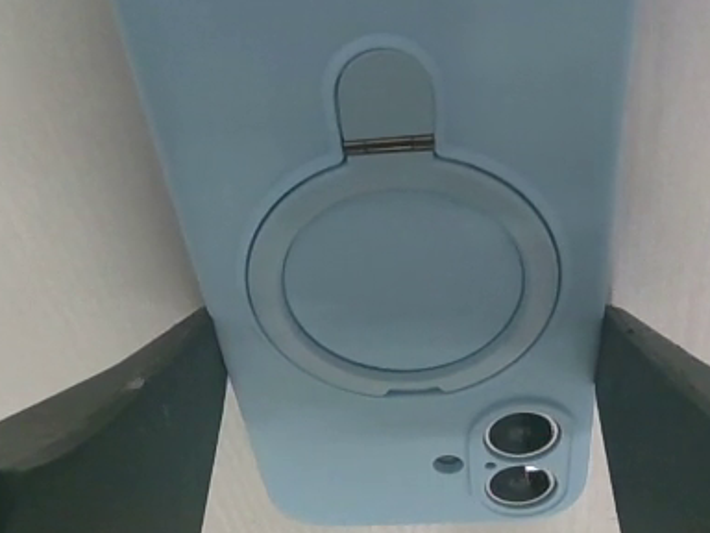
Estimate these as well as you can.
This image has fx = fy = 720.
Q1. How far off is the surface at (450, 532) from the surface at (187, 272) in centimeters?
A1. Just about 10.5 centimeters.

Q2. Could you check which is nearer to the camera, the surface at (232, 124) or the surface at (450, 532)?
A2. That would be the surface at (232, 124).

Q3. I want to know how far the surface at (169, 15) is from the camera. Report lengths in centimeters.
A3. Close to 10.0 centimeters.

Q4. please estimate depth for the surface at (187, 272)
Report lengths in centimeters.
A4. The camera is 14.6 centimeters from the surface at (187, 272).

